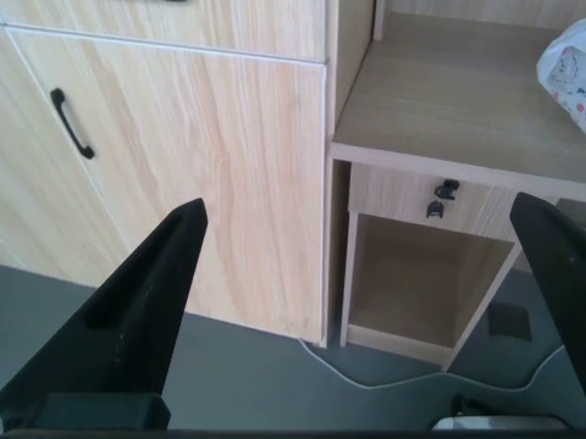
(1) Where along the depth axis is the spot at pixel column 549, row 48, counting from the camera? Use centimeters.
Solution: Around 58.2 cm.
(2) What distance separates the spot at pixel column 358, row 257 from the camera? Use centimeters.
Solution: Around 80.7 cm.
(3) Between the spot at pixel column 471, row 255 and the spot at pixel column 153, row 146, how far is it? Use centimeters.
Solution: Around 71.0 cm.
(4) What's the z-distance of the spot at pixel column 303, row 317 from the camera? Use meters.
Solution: Around 0.898 m.
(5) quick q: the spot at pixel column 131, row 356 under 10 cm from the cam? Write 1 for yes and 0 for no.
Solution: 1
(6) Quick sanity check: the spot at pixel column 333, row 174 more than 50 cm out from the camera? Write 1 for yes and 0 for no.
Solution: 1
